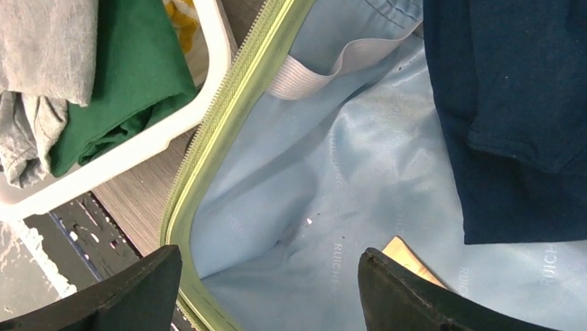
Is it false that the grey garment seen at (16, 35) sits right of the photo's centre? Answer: yes
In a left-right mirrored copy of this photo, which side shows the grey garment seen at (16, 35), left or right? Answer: right
